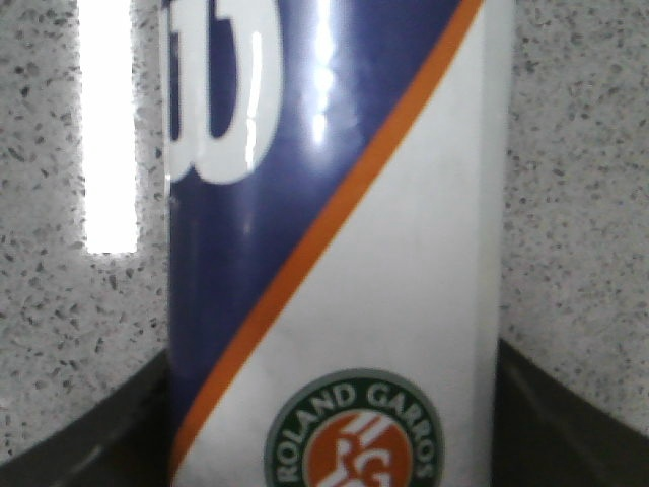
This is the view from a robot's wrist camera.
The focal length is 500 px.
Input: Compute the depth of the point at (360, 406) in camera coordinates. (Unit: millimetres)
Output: about 69 mm
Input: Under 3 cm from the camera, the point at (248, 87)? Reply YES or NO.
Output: NO
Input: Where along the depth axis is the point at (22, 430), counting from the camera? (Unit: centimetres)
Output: about 14.0 cm
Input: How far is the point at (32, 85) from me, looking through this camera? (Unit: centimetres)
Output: about 13.2 cm
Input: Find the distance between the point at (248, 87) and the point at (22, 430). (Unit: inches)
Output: about 5.0 in
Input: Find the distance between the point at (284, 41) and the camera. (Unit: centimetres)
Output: about 6.5 cm
